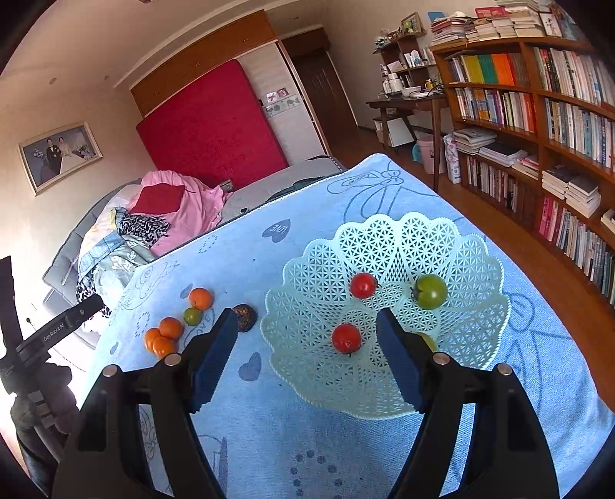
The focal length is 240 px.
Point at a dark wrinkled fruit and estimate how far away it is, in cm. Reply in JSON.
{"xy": [244, 317], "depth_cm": 28.6}
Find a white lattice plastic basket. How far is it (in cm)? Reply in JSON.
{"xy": [385, 387], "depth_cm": 15.5}
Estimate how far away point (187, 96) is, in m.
2.411
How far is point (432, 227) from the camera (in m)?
0.227
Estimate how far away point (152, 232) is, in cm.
122.4
